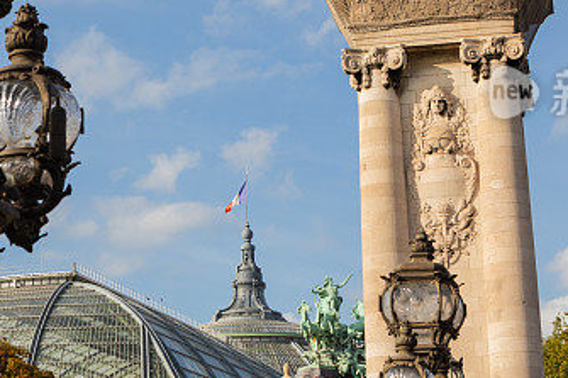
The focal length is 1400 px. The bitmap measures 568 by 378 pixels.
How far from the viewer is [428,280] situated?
1200cm

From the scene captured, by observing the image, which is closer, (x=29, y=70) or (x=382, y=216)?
(x=29, y=70)

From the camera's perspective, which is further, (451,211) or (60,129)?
(451,211)

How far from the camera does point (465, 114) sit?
23.5 meters

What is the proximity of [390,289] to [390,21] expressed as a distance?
12.6 meters

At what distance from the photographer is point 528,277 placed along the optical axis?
22692 millimetres

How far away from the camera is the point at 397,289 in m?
12.0

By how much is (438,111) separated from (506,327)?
375 centimetres

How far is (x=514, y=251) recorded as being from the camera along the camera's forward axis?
22681 mm

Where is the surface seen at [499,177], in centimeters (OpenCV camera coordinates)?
(347, -20, 2298)

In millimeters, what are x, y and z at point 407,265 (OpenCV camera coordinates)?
(1062, 652, 12240)

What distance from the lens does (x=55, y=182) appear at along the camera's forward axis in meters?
8.26

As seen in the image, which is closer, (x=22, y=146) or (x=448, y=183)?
(x=22, y=146)

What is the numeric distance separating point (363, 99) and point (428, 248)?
11330 millimetres

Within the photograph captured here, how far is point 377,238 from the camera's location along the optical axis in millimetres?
23131

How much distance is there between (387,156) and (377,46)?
1951mm

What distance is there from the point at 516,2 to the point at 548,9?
3.24m

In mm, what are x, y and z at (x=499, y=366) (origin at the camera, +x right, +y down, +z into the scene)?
(3345, 2762, 22374)

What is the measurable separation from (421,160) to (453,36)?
2178 millimetres

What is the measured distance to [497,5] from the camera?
23.6 metres

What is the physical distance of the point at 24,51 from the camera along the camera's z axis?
851 centimetres
